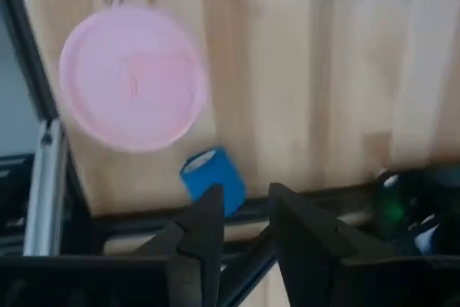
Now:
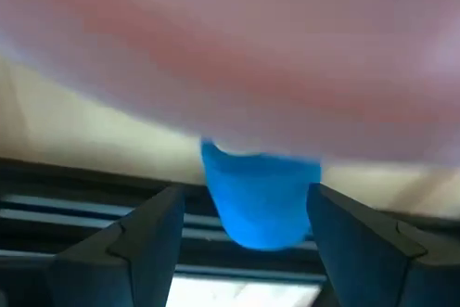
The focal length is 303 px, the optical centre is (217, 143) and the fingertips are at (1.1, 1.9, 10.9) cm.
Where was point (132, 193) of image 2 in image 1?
[164, 214]
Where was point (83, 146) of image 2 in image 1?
[135, 197]
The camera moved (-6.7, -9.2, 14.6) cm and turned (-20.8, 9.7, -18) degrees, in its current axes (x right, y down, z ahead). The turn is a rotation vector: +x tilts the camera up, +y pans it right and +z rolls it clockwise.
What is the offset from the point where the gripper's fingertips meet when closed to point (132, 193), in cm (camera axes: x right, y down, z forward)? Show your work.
In image 1: (164, 214)
Lens distortion: small
With the camera's turn undone = (164, 214) rotated by (20.8, -9.7, 18) degrees = (107, 76)
Disparity in y = 76 − 193 = -117 px
Pixels from centre = 76 − 143 = -67 px
Depth = (focal length × move down − pixels from centre × move ahead) / disparity = (303 × (-9.2) − (-67) × 14.6) / (-117) = (-2787.6 − (-978.2)) / (-117) = -1809.4 / (-117) = 15.5 cm
Right of the camera = (x − centre x) × depth / focal length = (132 − 217) × 15.5 / 303 = -4.3 cm
Down from the camera = (y − centre y) × depth / focal length = (193 − 143) × 15.5 / 303 = 2.6 cm
Offset = (right, down, depth) − fingertips = (-4.3, 2.6, 15.5) − (1.1, 1.9, 10.9) = (-5.4, 0.7, 4.6) cm
Between the fingers? no
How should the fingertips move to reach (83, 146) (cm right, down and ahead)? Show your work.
In image 1: (135, 197)
Lens distortion: small
With the camera's turn undone = (135, 197) rotated by (20.8, -9.7, 18) degrees = (79, 48)
Disparity in y = 48 − 146 = -98 px
Pixels from centre = 48 − 143 = -95 px
Depth = (focal length × move down − pixels from centre × move ahead) / disparity = (303 × (-9.2) − (-95) × 14.6) / (-98) = (-2787.6 − (-1387)) / (-98) = -1400.6 / (-98) = 14.3 cm
Right of the camera = (x − centre x) × depth / focal length = (83 − 217) × 14.3 / 303 = -6.3 cm
Down from the camera = (y − centre y) × depth / focal length = (146 − 143) × 14.3 / 303 = 0.1 cm
Offset = (right, down, depth) − fingertips = (-6.3, 0.1, 14.3) − (1.1, 1.9, 10.9) = (-7.4, -1.8, 3.4) cm
Between the fingers? no
